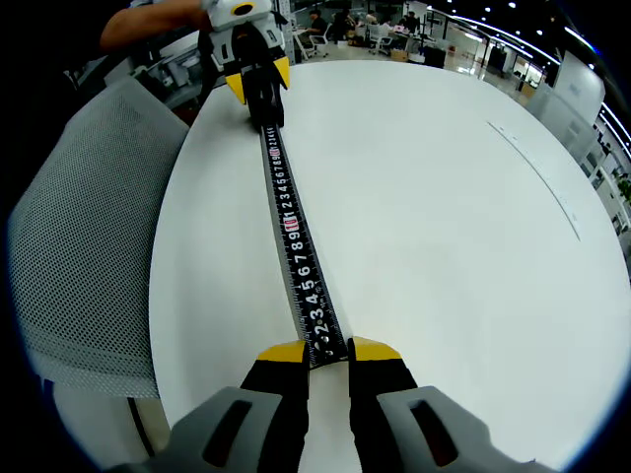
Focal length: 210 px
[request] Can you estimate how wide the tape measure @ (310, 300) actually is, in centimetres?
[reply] approximately 2.7 cm
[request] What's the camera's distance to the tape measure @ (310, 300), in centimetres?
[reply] approximately 12.9 cm
